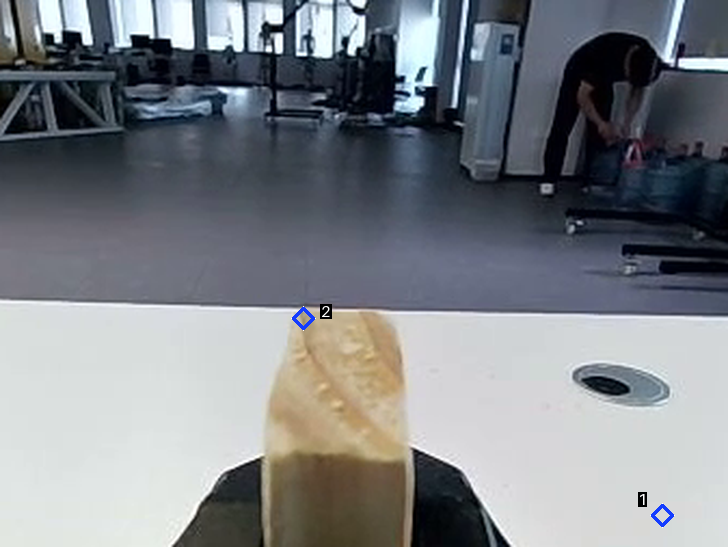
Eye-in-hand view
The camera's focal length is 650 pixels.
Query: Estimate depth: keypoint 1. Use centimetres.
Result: Around 28.3 centimetres.
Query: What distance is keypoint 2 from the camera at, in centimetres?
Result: Around 7.9 centimetres.
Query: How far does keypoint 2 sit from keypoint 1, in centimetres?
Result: Around 26.9 centimetres.
